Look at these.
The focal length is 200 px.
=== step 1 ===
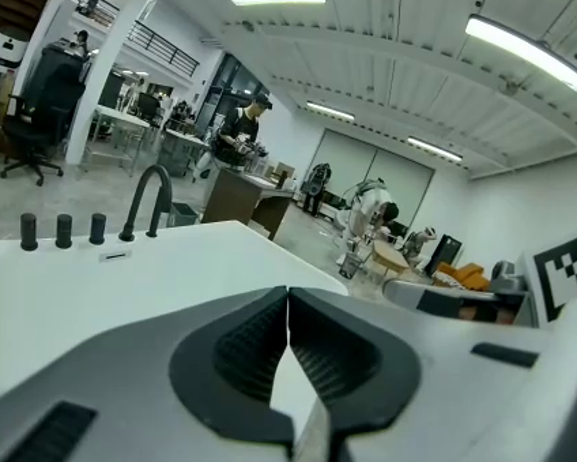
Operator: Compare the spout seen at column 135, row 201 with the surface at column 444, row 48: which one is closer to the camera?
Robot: The spout seen at column 135, row 201.
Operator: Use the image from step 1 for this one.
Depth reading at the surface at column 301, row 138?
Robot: 5.02 meters from the camera.
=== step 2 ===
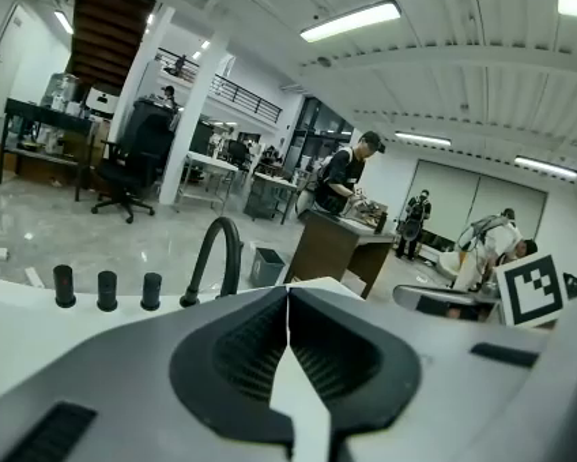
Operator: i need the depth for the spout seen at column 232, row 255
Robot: Depth: 0.34 meters.
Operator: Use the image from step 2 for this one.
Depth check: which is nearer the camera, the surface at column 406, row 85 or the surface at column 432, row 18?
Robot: The surface at column 432, row 18 is closer to the camera.
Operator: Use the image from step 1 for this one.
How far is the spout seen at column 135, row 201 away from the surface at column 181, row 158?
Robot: About 3.39 meters.
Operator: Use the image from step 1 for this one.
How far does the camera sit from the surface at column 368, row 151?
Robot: I'd say 4.81 meters.
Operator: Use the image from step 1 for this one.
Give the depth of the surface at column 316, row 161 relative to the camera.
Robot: 5.21 meters from the camera.
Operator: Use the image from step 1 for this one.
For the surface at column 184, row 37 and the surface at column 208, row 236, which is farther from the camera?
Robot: The surface at column 184, row 37, by depth.
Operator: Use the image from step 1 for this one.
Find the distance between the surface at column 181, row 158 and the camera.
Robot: Looks like 3.36 meters.
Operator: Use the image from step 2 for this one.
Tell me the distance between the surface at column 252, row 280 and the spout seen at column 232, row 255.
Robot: Around 1.55 meters, point to point.
